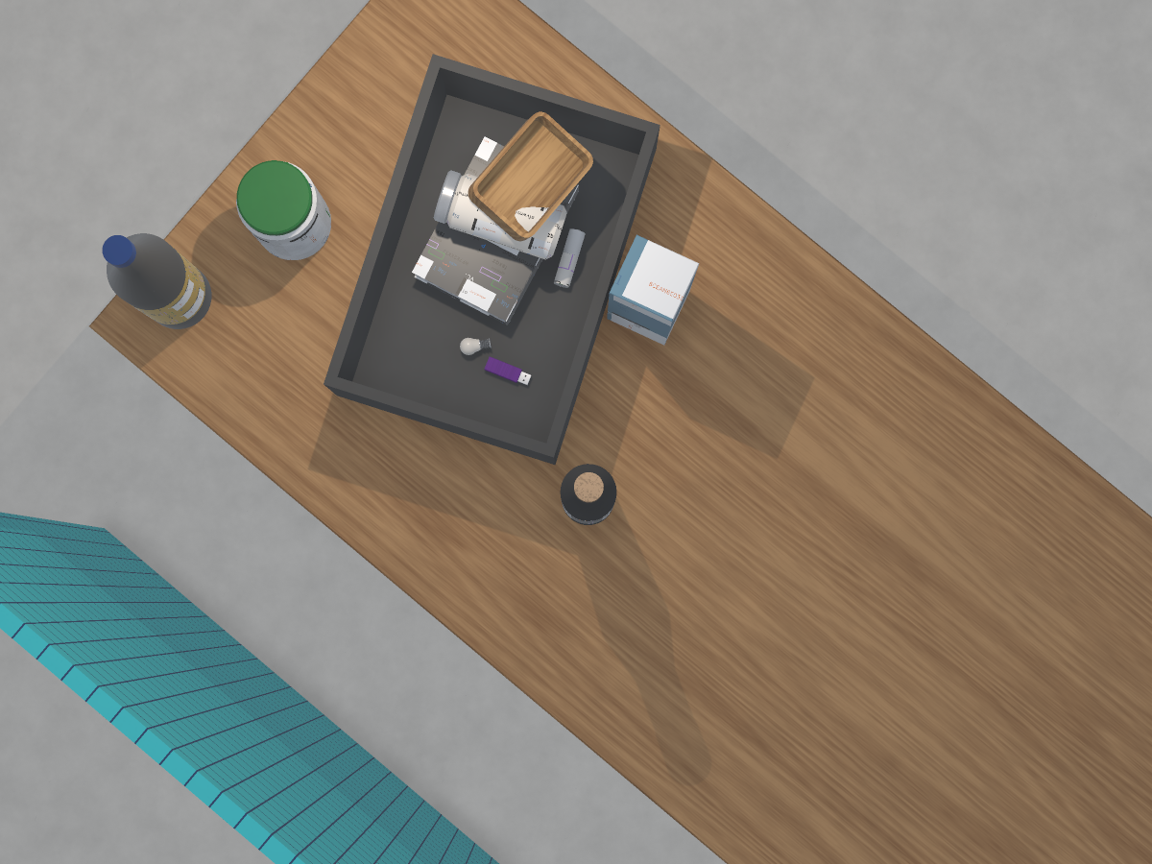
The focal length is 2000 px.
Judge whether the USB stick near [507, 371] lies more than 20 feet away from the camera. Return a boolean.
False

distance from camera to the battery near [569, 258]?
Roughly 7.4 feet

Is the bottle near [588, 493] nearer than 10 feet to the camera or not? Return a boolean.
True

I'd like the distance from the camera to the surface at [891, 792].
Roughly 7.3 feet

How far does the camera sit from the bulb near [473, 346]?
Roughly 7.4 feet

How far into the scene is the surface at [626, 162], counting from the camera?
Roughly 7.5 feet

